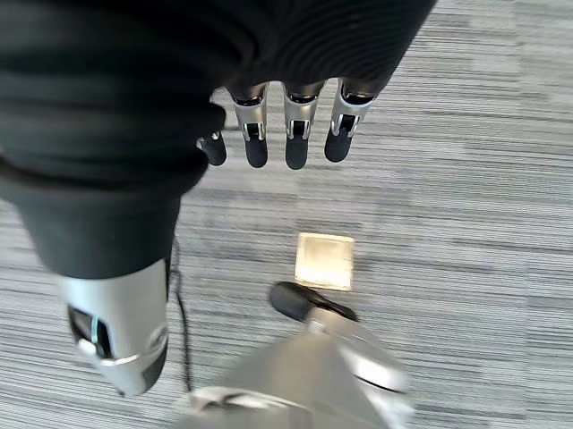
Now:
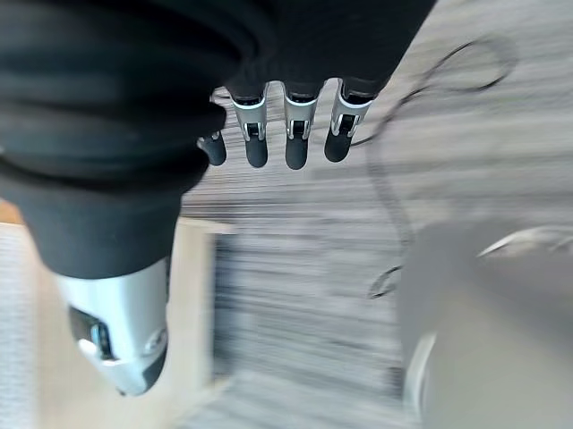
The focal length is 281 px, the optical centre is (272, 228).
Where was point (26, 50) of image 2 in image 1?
on the gripper
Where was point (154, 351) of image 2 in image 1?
on the gripper
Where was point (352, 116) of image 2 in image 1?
on the gripper
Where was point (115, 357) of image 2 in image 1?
on the gripper
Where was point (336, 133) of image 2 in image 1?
on the gripper
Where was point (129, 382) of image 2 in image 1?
on the gripper
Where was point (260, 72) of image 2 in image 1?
on the gripper
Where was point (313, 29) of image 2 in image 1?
on the gripper
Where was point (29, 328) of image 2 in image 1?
out of view
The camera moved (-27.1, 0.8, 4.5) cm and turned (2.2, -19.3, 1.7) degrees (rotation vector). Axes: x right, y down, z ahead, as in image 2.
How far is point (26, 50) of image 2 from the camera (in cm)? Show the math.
Same point in image 1: it moves with the camera, so can't triangulate
Depth by eye: about 3.8 cm
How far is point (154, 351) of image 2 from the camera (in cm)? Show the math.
Same point in image 1: it moves with the camera, so can't triangulate
Depth by eye: about 8.3 cm
